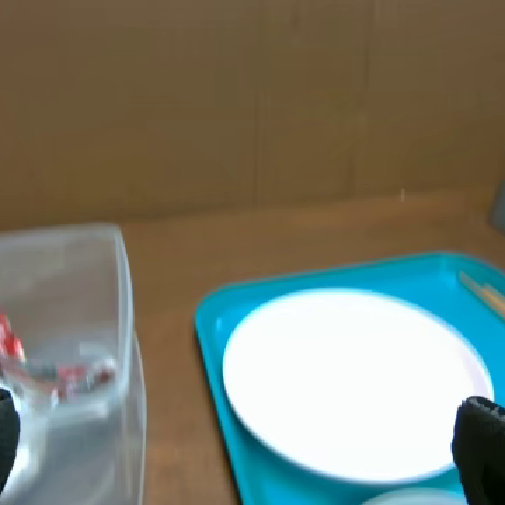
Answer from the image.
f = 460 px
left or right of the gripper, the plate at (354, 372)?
right
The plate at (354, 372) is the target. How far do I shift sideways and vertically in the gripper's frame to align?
right 8.9 cm, then down 16.2 cm
